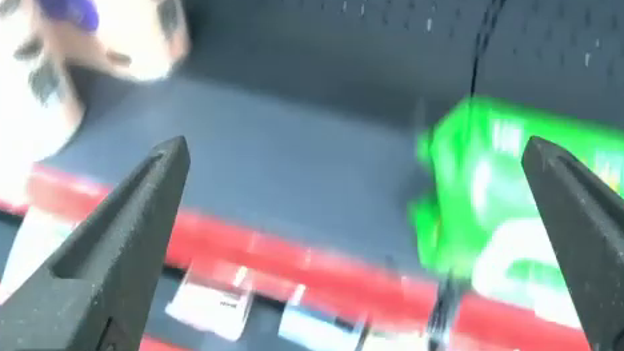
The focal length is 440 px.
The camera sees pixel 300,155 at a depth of 14.4 inches.
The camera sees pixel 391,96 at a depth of 16.4 inches.
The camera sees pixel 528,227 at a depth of 8.8 inches.
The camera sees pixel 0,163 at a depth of 13.9 inches.
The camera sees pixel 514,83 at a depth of 17.3 inches.
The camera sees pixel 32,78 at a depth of 12.2 inches.
